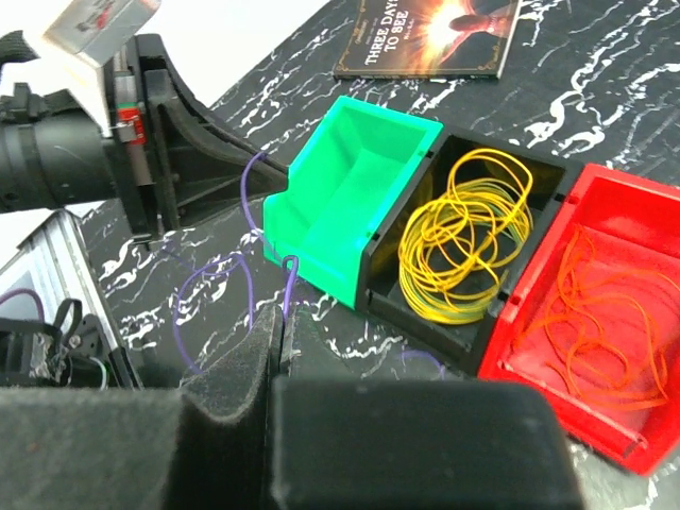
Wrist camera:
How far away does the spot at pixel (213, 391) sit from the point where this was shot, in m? 0.074
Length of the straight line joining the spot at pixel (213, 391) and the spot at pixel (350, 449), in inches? 2.0
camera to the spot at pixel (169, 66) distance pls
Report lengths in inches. 8.9
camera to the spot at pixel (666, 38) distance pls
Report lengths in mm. 472
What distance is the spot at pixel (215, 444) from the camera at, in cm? 4.4
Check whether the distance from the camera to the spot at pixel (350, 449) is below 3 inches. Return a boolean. True
